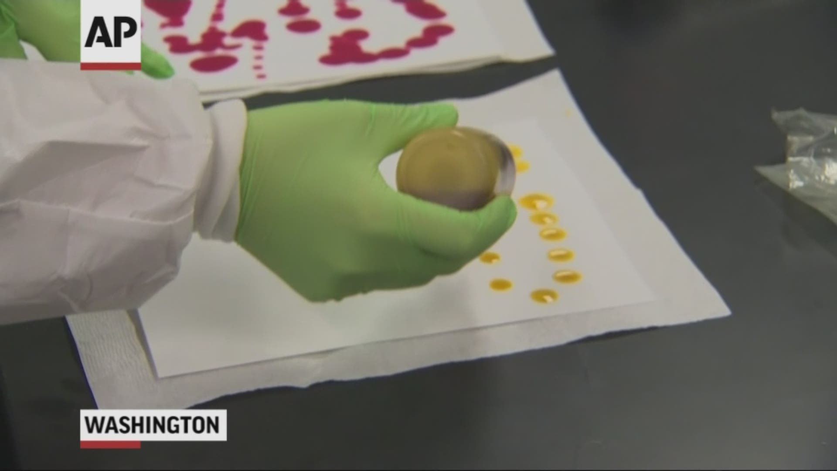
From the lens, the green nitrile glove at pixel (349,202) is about 76 centimetres away.
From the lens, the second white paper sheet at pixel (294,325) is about 82 centimetres away.
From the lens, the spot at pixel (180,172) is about 73 centimetres away.
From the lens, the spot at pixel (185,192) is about 73 centimetres away.
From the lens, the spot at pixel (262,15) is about 111 centimetres away.
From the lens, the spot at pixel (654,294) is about 82 centimetres away.
